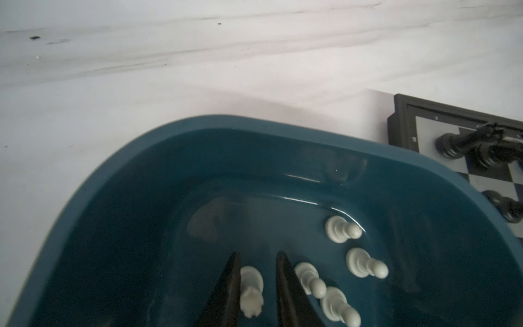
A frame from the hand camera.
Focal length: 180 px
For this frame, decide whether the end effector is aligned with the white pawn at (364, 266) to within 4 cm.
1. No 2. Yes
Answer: 1.
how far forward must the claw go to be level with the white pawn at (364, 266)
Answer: 1.0 cm.
